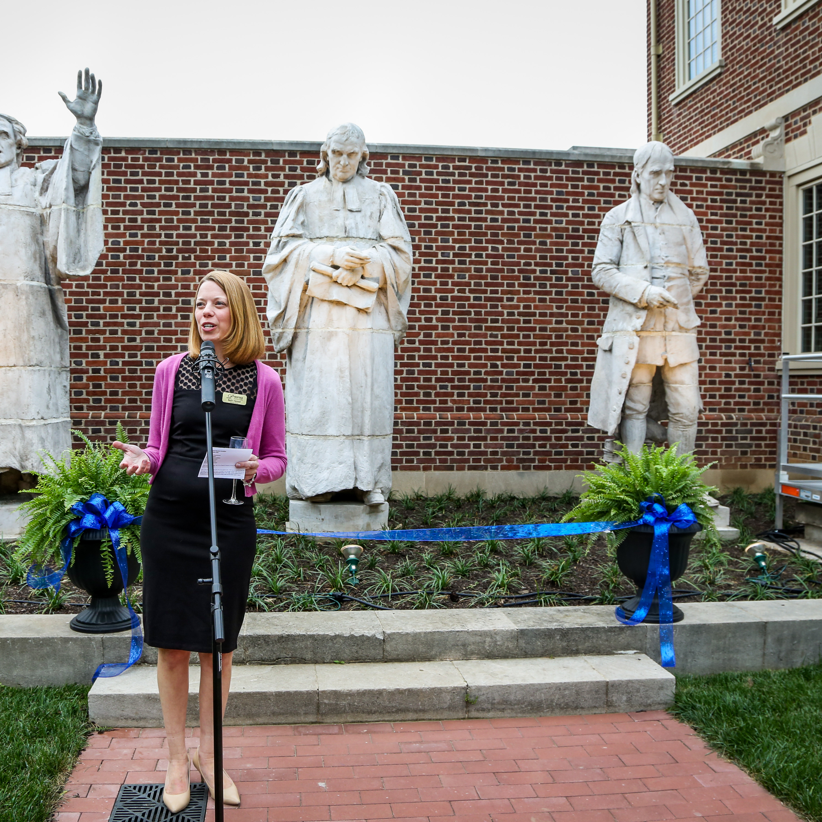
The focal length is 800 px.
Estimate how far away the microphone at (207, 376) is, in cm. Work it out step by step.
Edges: (211, 341), (204, 411)
Actual size parallel to the image plane: about 21.6 cm
Size in pixels = sqrt((211 - 204)^2 + (411 - 341)^2) = 70 px
Depth = focal length * actual size / size in pixels = 800 * 21.6 / 70 = 246.9 cm
